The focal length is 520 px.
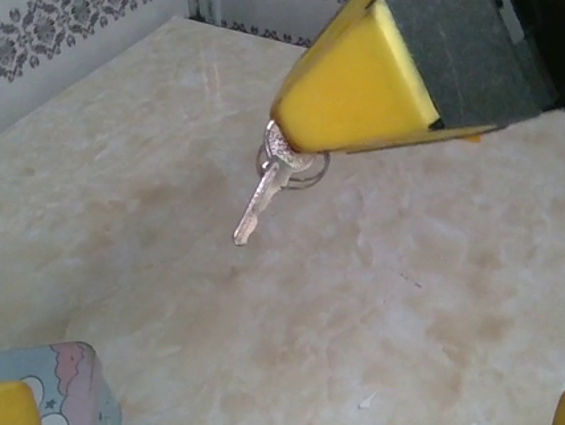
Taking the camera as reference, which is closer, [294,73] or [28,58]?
[294,73]

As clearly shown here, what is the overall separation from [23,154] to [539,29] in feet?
1.79

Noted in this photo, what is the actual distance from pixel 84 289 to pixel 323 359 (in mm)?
206

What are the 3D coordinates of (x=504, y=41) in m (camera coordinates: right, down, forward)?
(0.058, -0.044, 0.135)

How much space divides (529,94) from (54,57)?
25.04 inches

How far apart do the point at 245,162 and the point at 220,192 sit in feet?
0.17

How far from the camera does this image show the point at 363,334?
0.40 meters

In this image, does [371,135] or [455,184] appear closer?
[371,135]

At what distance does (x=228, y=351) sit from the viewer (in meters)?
0.39

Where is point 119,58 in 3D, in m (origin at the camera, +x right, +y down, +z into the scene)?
(-0.219, -0.207, 0.706)

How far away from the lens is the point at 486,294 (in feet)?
1.37

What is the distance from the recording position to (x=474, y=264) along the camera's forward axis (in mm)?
442

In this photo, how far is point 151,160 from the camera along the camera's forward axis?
0.55 metres

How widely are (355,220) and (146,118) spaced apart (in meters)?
0.28

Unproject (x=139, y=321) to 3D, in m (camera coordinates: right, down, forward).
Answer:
(-0.112, 0.085, 0.407)

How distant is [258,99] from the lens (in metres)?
0.63

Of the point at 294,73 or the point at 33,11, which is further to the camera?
the point at 33,11

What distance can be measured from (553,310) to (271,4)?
0.60 m

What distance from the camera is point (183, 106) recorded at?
623 mm

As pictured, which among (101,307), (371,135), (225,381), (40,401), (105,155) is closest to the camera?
(371,135)

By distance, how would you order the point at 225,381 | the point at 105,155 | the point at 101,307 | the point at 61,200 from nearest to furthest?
the point at 225,381 → the point at 101,307 → the point at 61,200 → the point at 105,155

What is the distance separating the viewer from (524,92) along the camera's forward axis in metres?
0.14

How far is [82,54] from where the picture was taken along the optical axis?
0.68 m
